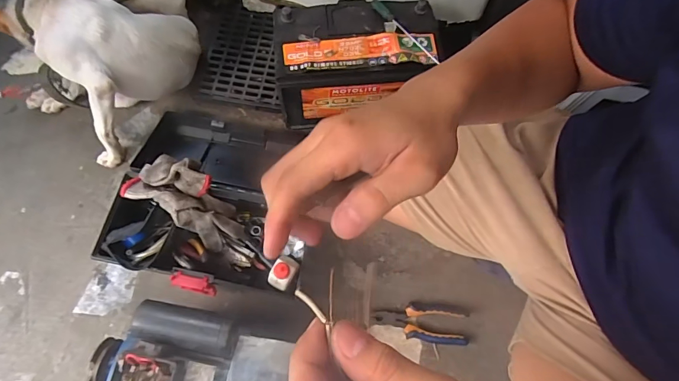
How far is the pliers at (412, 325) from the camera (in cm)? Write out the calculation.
Opposite edges: (373, 310), (466, 317)
True span across the view ≈ 17.2 cm
Apparent span = sqrt((466 - 373)^2 + (317 - 310)^2) = 93 px
Focal length ≈ 390 px
Distance from the camera = focal length * true span / apparent span = 390 * 17.2 / 93 = 72.1 cm
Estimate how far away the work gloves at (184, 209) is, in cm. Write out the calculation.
Opposite edges: (139, 172), (246, 238)
True span across the view ≈ 22.2 cm
Apparent span = sqrt((246 - 139)^2 + (238 - 172)^2) = 126 px
Distance from the camera = focal length * true span / apparent span = 390 * 22.2 / 126 = 68.7 cm
